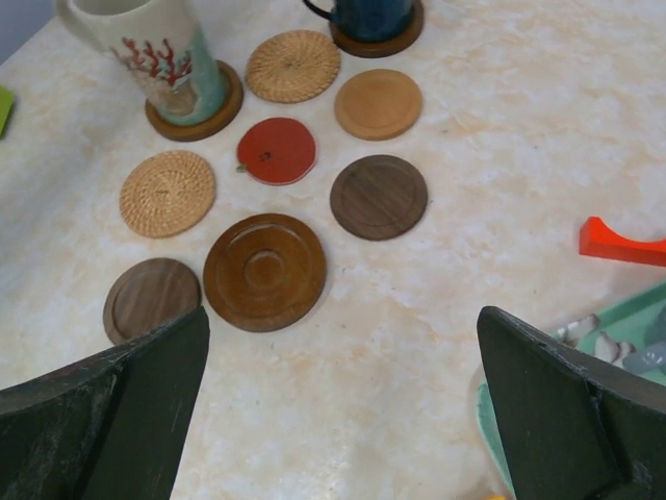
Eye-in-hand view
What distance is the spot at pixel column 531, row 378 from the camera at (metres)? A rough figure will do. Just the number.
0.10
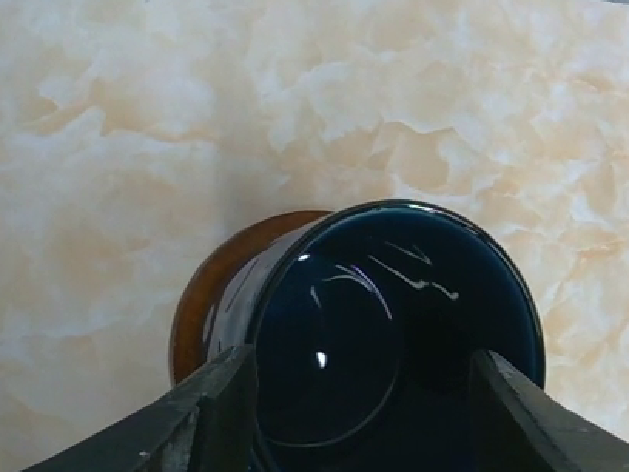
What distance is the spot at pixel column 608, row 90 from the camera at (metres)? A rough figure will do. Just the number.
0.32
